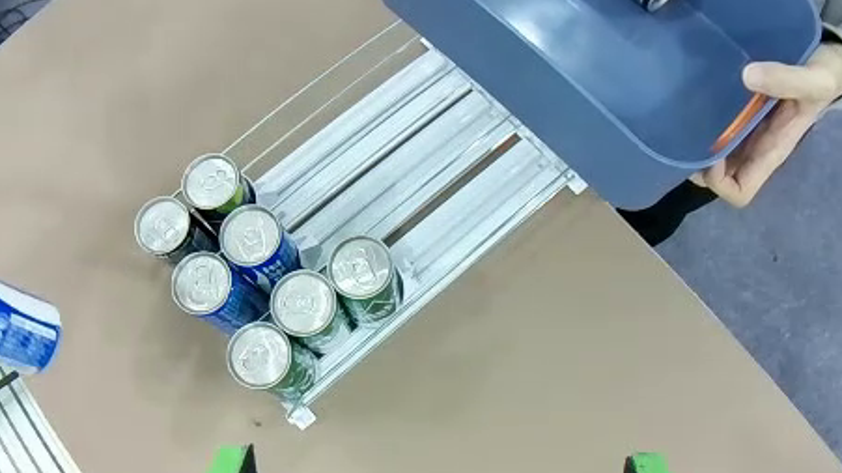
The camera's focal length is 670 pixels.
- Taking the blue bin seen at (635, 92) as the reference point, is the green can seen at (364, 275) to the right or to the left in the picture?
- Left.
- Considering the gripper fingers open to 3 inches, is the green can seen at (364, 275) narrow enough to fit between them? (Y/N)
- Y.
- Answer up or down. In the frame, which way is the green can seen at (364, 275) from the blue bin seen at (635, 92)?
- Down.
